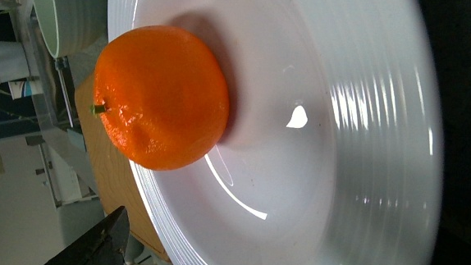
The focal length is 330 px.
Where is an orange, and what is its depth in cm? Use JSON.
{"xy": [160, 86], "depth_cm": 14.0}
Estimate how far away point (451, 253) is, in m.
0.079
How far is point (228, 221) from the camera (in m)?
0.180
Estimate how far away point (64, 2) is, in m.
0.239
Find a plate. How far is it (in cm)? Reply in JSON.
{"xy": [299, 230], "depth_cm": 13.3}
